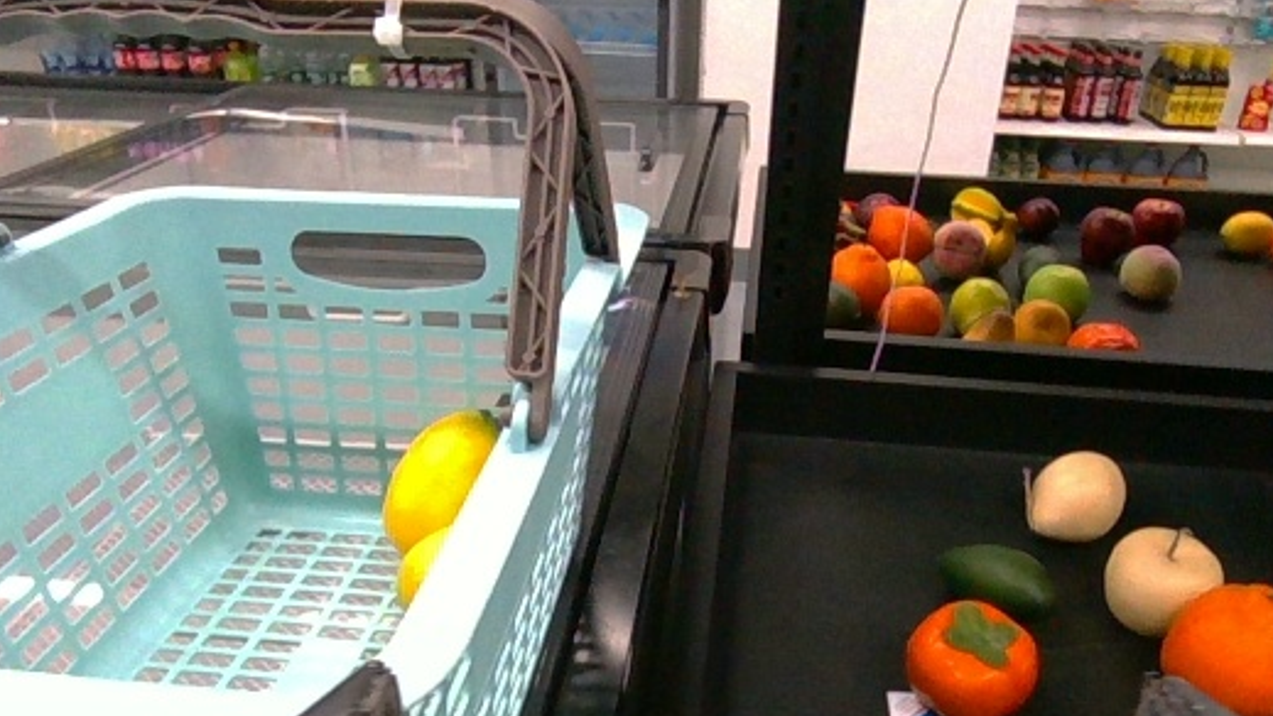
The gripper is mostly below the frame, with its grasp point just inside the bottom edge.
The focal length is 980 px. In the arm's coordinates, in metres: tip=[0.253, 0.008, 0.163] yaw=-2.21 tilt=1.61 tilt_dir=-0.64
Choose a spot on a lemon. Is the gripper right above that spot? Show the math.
Lemon: at (440, 474)
Spot straight below the gripper: below the image
Gap right in the image: about -0.122 m
Gap up in the image: about 0.367 m
Image right, in the arm's axes = (cos(yaw), sin(yaw)) = (cos(-2.21), sin(-2.21)) = (-0.597, -0.803)
Image up, in the arm's axes = (-sin(yaw), cos(yaw)) = (0.803, -0.597)
Move = gap right * image right + gap up * image up = -0.122 * (-0.597, -0.803) + 0.367 * (0.803, -0.597) = (0.368, -0.121) m
Target = tip + move = (0.253, 0.008) + (0.368, -0.121) = (0.621, -0.113) m
Distance to move = sqrt(0.368^2 + (-0.121)^2) = 0.387 m
Lined up (within 0.02 m)? 0.387 >= 0.02, so no
